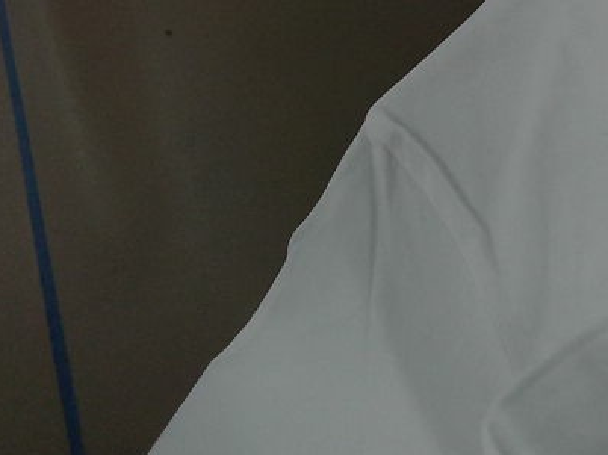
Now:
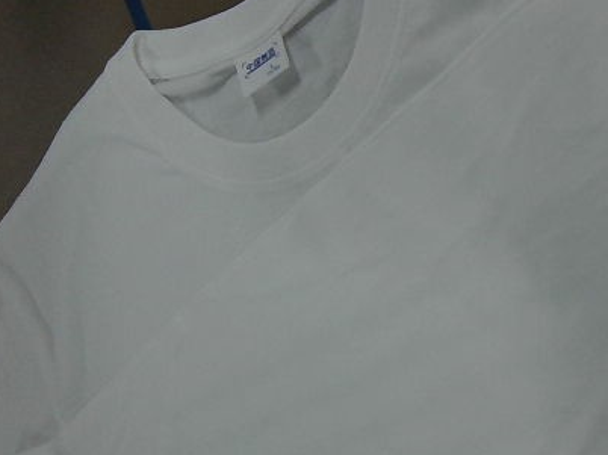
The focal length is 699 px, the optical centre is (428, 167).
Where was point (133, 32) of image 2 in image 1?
out of view
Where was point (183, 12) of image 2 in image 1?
out of view
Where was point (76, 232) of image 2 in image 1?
[554, 83]
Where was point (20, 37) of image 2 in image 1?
out of view
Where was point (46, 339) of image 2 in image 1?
[480, 232]
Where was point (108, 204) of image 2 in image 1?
out of view
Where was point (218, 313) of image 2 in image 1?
out of view
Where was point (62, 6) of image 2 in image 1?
out of view
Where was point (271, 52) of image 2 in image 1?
out of view
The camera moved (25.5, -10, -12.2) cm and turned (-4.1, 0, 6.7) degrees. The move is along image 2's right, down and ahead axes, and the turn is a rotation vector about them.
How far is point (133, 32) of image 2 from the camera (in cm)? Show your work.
In image 1: out of view, so can't triangulate
Estimated depth ≈ 39.3 cm
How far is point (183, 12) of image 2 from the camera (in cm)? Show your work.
In image 1: out of view, so can't triangulate
Estimated depth ≈ 38.3 cm
